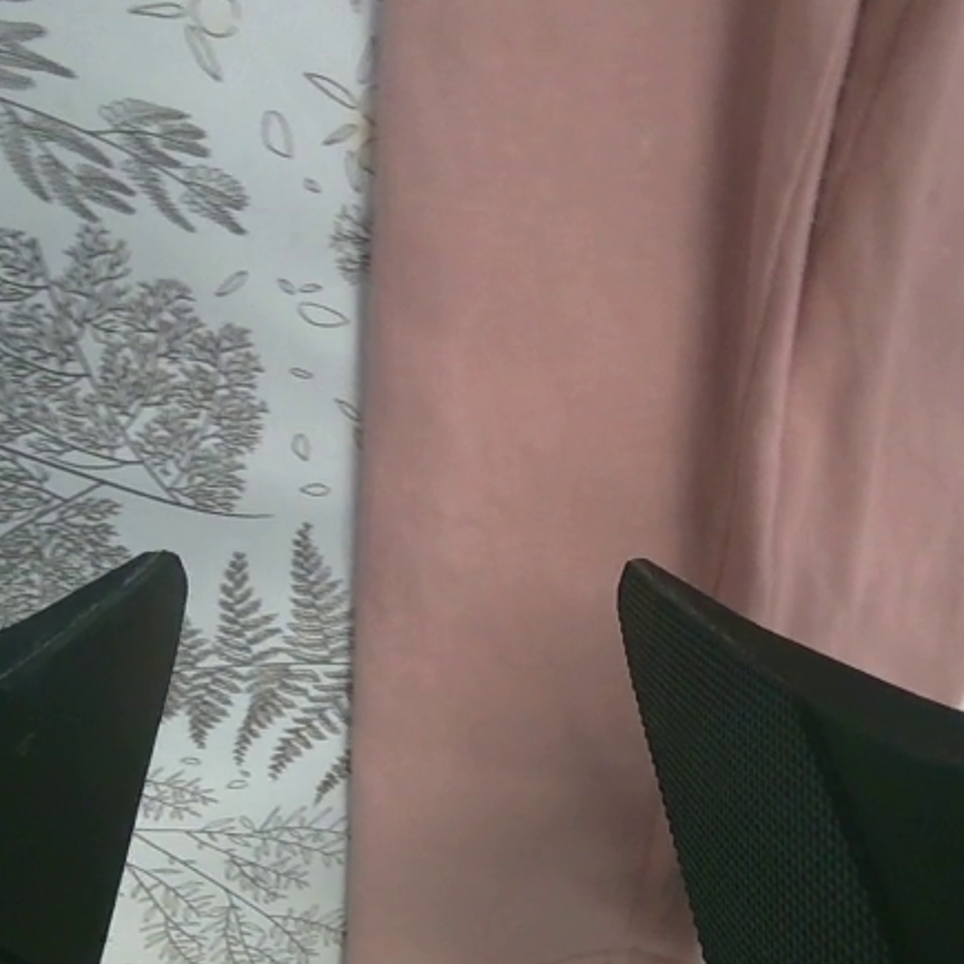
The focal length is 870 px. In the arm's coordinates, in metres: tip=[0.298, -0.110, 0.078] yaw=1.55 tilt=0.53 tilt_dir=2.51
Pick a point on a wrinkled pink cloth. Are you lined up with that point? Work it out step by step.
Wrinkled pink cloth: at (752, 211)
Going straight down, the gripper lands at: (309, 432)
Gap right in the picture ~ 0.109 m
Gap up in the picture ~ 0.047 m
Picture right, in the arm's axes = (cos(yaw), sin(yaw)) = (cos(1.55), sin(1.55)) = (0.021, 1.000)
Picture up, in the arm's axes = (-sin(yaw), cos(yaw)) = (-1.000, 0.021)
Move = gap right * picture right + gap up * picture up = 0.109 * (0.021, 1.000) + 0.047 * (-1.000, 0.021) = (-0.045, 0.110) m
Target = tip + move = (0.298, -0.110) + (-0.045, 0.110) = (0.253, 0.000) m
Distance to move = sqrt((-0.045)**2 + 0.110**2) = 0.119 m
Lined up (within 0.02 m)? 0.119 >= 0.02, so no
